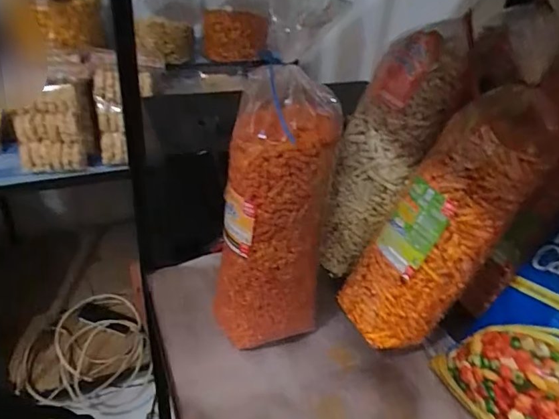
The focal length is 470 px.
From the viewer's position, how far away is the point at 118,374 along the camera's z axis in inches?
61.17

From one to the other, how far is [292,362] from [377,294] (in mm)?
165

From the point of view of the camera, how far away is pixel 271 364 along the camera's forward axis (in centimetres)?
70.8

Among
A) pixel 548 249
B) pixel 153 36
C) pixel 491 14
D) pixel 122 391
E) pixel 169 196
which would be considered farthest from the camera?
pixel 122 391

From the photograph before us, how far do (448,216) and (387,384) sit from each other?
0.267 meters

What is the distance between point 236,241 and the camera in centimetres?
64.2

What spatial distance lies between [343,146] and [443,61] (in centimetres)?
20.4

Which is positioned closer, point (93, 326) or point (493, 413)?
point (493, 413)

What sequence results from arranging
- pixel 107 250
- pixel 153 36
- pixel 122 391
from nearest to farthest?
pixel 153 36 → pixel 122 391 → pixel 107 250

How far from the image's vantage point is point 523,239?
2.328 ft

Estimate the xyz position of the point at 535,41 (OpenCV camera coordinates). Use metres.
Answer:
(0.320, -0.211, 0.591)

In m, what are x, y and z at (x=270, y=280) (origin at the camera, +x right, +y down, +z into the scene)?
(-0.012, 0.098, 0.651)

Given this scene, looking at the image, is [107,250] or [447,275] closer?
[447,275]

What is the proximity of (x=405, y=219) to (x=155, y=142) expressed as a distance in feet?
1.572

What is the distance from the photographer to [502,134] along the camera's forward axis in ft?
1.958

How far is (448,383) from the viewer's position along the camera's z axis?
65.4 cm

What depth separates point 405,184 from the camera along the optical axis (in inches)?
29.84

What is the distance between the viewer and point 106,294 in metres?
1.671

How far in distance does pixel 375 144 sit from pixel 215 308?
1.168ft

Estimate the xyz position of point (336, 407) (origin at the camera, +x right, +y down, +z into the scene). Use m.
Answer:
(0.079, 0.274, 0.655)

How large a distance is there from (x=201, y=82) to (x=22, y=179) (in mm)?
572

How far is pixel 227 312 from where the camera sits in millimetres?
698
